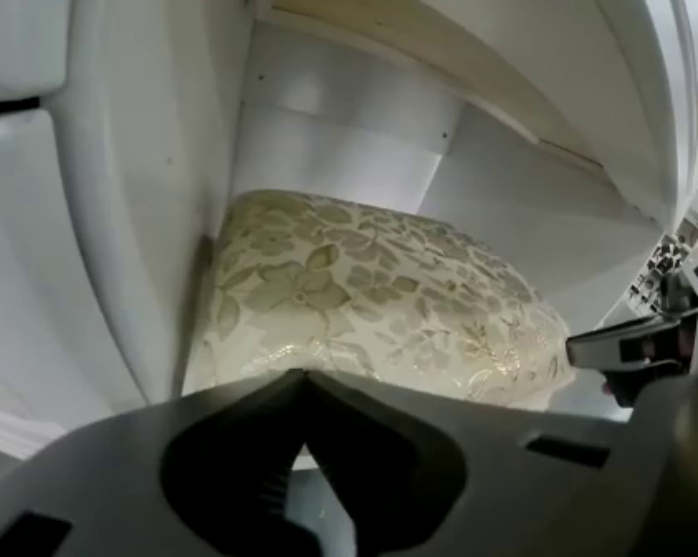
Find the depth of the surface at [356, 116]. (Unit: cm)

55.2 cm or so.

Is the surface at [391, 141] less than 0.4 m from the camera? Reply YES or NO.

NO

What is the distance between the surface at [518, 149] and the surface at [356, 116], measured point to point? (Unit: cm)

39.4 cm

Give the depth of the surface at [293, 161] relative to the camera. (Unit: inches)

22.9 in, roughly.

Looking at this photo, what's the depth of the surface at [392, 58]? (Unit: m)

It's about 0.277 m away.

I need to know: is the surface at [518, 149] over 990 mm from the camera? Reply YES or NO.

NO

